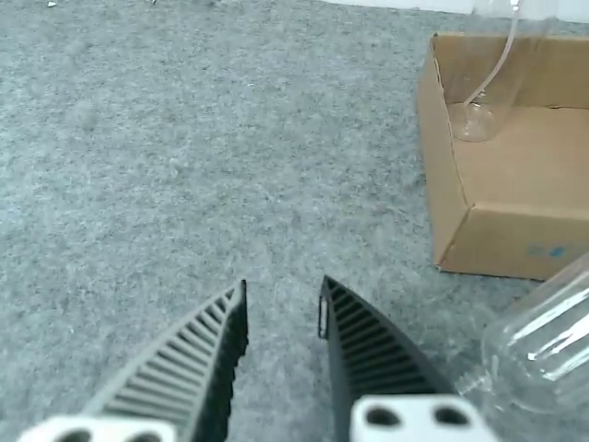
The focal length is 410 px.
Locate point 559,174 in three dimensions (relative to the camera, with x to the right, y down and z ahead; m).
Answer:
(0.185, -0.037, 0.291)

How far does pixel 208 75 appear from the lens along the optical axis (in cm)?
35.0

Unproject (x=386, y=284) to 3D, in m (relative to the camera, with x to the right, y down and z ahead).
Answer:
(0.053, 0.032, 0.240)

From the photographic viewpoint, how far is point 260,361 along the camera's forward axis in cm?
21.2

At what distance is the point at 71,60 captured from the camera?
0.369m

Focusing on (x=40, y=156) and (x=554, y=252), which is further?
(x=40, y=156)

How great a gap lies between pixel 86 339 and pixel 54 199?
107mm

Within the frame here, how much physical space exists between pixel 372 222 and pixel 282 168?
0.075m

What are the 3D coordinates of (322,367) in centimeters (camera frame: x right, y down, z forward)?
(1.5, 7.1, 21.0)

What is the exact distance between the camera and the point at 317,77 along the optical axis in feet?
1.129

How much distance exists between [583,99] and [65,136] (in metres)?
0.398

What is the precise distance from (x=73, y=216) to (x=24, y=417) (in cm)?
12.3

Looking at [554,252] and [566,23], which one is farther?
[566,23]

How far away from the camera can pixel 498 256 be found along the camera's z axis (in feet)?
0.738

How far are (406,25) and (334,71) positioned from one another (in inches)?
3.91

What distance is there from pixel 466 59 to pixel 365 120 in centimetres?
8.2

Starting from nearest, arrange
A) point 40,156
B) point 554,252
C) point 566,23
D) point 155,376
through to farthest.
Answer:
point 155,376
point 554,252
point 40,156
point 566,23

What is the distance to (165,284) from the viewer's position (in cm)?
24.4

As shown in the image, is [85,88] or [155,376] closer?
[155,376]

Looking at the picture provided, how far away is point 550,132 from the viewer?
1.043 ft

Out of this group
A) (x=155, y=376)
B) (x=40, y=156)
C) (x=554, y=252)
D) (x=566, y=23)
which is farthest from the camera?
(x=566, y=23)

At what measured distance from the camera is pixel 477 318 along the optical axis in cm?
22.6

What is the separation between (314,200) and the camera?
0.894 feet
